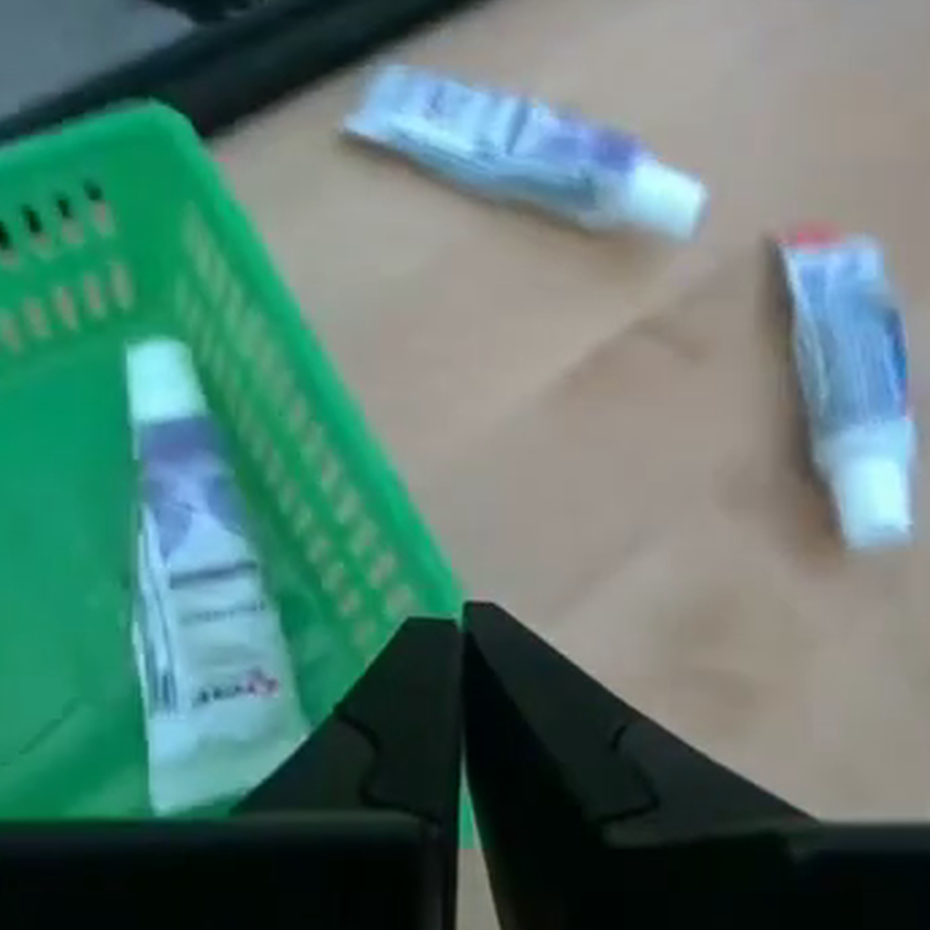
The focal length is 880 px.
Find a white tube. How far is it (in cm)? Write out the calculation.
Pixel: (487, 136)
Endpoints: (364, 99), (700, 211)
Apparent span = √((700 - 364)² + (211 - 99)²) = 354 px
Real span ≈ 9.9 cm
Depth = focal length × real span / apparent span = 880 × 9.9 / 354 = 24.6 cm
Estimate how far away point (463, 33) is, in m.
0.27
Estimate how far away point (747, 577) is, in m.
0.23
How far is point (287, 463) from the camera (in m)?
0.19
